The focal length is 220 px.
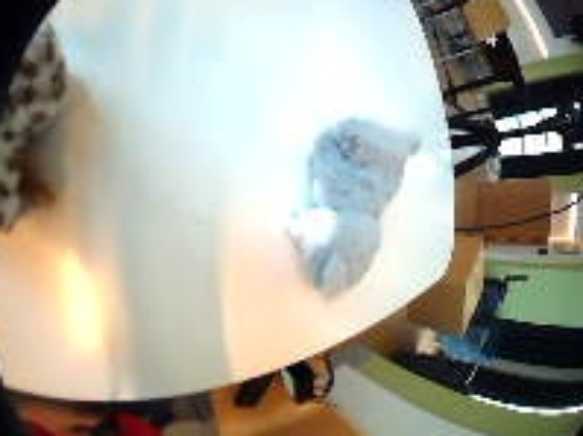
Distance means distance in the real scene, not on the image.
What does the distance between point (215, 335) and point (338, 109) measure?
25.4 cm

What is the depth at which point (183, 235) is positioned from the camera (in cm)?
15.0

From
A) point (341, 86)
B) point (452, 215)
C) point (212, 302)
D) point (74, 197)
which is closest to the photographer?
point (74, 197)

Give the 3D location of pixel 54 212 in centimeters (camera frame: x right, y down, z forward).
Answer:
(-16.4, -0.3, 9.9)

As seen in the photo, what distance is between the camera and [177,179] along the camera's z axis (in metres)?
0.146

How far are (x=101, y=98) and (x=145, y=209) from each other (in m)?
0.092

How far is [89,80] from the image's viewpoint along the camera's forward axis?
0.329ft

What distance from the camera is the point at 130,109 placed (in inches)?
4.78

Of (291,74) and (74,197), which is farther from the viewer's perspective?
(291,74)

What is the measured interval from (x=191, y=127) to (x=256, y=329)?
183 mm

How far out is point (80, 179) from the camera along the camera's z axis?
0.107 m

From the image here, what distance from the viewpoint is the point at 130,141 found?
12.4cm

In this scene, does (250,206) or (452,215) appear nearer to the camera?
(250,206)

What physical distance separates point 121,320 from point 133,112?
6.26 inches

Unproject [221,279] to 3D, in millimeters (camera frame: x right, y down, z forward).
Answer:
(-55, 50, 169)

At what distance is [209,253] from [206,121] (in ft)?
0.342

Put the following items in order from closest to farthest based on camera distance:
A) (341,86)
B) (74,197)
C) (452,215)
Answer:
(74,197) < (341,86) < (452,215)

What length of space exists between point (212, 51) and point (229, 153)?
0.095 m

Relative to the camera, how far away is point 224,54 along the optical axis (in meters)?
0.156

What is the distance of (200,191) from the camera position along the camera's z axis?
0.156 metres

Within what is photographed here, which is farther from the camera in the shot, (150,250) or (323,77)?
(323,77)

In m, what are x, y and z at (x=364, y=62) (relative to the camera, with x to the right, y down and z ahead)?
(0.105, -0.203, 0.252)

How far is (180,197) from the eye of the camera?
0.148 meters
